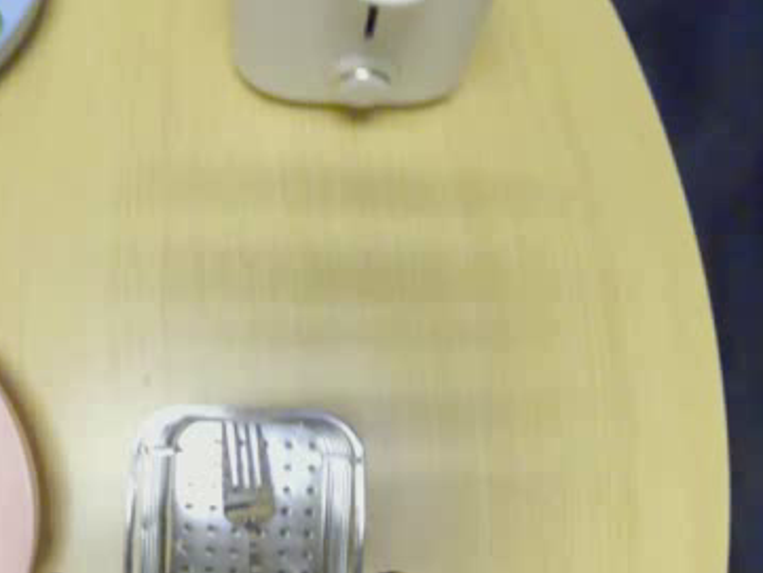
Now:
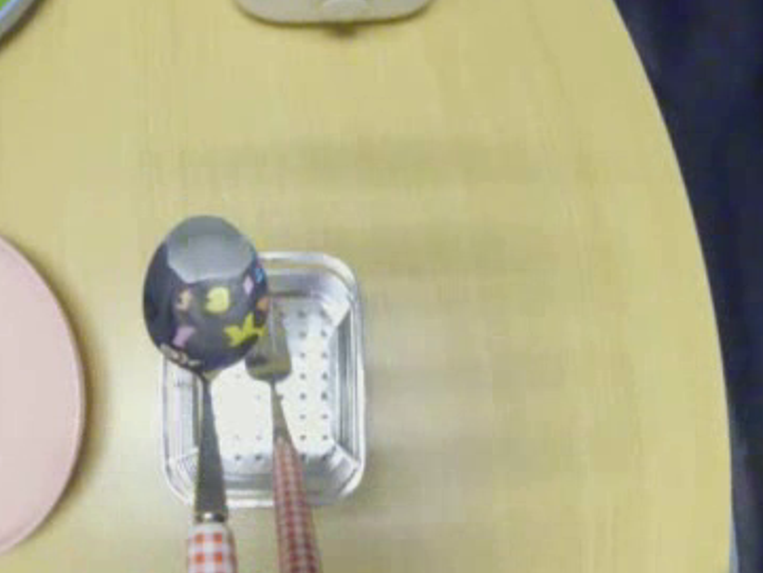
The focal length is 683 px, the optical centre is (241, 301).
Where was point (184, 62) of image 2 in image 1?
[174, 135]
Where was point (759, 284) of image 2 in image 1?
[756, 383]
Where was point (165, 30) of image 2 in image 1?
[155, 96]
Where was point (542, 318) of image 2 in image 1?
[547, 451]
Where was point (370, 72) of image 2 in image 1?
[384, 164]
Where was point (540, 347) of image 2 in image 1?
[541, 484]
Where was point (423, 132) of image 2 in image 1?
[435, 235]
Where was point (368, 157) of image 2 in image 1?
[372, 261]
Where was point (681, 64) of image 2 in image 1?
[692, 145]
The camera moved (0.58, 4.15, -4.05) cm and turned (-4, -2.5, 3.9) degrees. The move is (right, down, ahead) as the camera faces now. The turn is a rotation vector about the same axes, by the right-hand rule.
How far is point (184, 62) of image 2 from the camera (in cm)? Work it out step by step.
Match in image 1: (174, 135)
Lens distortion: too large to triangulate
Estimated depth ≈ 38.8 cm
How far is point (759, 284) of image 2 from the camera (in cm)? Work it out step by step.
Match in image 1: (756, 383)
Lens distortion: too large to triangulate
Estimated depth ≈ 54.4 cm
